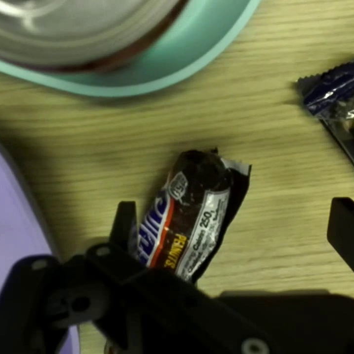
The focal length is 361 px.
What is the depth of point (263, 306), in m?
0.09
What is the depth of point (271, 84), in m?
0.17
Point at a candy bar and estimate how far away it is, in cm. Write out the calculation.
Location: (186, 212)
Endpoints: (156, 194), (226, 230)
Size in pixels = √((226 - 156)² + (230 - 194)²) = 79 px
Physical size ≈ 3.4 cm
Distance from the camera = focal length × physical size / size in pixels = 361 × 3.4 / 79 = 15.5 cm
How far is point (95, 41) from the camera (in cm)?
15.5
